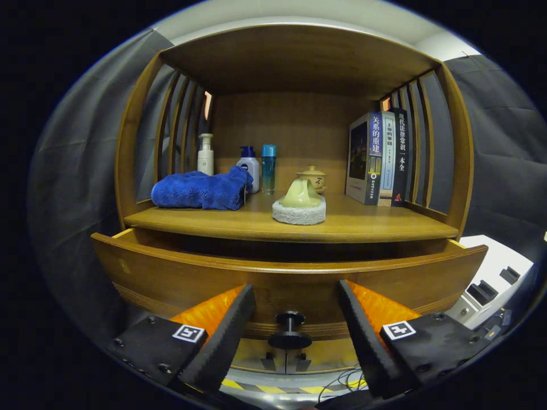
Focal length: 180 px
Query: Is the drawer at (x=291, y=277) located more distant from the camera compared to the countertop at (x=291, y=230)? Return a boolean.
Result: false
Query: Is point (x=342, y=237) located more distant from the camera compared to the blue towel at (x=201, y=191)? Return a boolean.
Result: false
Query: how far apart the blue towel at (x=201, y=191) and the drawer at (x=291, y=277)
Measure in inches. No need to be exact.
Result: Around 9 inches, point to point.
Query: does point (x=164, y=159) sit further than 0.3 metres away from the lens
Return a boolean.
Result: true
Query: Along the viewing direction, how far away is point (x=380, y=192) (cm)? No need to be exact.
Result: Its depth is about 35 centimetres.
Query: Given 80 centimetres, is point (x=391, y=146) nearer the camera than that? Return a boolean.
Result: true
